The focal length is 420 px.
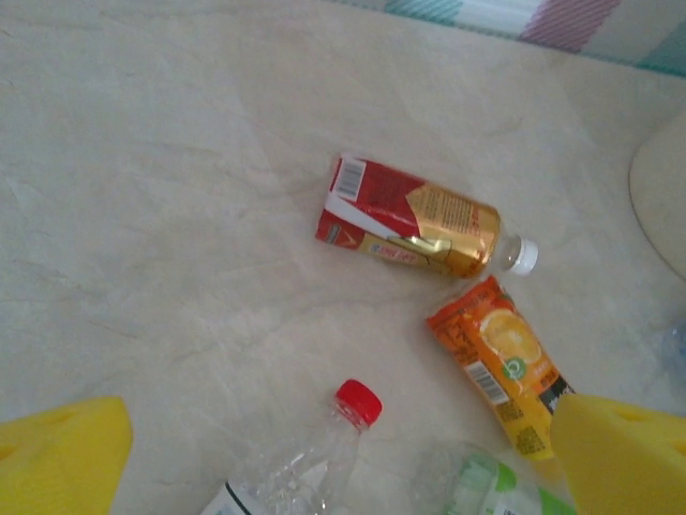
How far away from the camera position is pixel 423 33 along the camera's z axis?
18.96 inches

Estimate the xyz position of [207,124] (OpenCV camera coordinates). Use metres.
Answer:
(-0.118, -0.123, 0.383)

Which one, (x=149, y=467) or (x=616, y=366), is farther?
(x=616, y=366)

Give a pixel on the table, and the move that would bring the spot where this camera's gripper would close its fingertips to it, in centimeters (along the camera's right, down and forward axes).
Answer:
[161, 215], offset (-14.5, -7.1, 25.2)

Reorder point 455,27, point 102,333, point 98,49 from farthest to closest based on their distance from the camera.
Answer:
point 455,27 > point 98,49 > point 102,333

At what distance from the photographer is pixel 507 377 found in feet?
0.954

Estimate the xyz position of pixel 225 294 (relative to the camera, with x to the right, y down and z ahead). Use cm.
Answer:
(-8.7, 2.8, 33.0)

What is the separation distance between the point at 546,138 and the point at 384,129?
0.607 feet

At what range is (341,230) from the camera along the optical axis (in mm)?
322

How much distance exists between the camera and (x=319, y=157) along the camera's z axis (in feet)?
1.289

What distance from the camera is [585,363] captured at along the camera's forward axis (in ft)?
1.198

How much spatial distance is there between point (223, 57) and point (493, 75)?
29.8cm

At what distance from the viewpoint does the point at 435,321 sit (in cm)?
31.8

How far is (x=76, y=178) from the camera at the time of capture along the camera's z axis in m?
0.342

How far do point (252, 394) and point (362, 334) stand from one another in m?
0.096

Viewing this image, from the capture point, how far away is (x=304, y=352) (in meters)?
0.325

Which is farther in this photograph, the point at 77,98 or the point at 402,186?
the point at 77,98

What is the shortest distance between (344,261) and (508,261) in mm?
137
